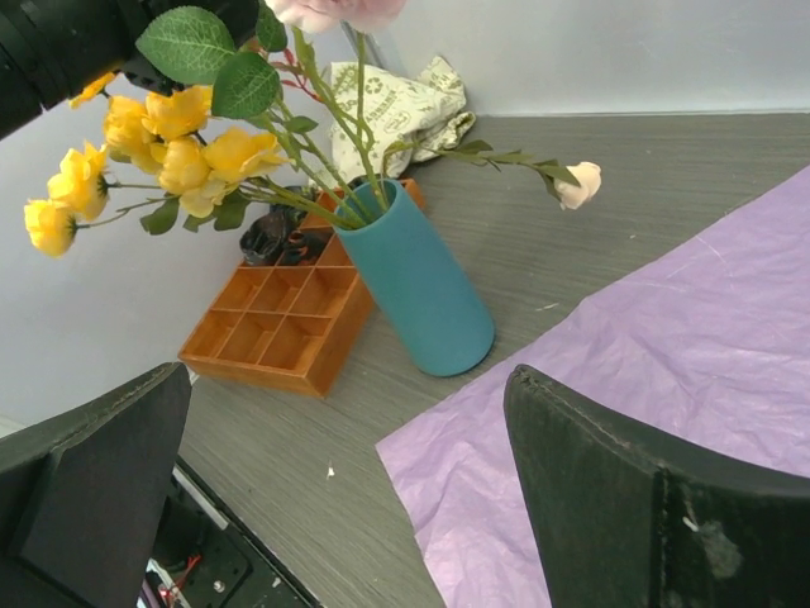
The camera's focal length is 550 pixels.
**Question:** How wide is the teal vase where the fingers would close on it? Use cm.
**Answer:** 8.3 cm

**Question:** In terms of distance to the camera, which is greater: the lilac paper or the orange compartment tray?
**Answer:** the orange compartment tray

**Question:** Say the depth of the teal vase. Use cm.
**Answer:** 49.4 cm

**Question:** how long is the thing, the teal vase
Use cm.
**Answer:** 22.0 cm

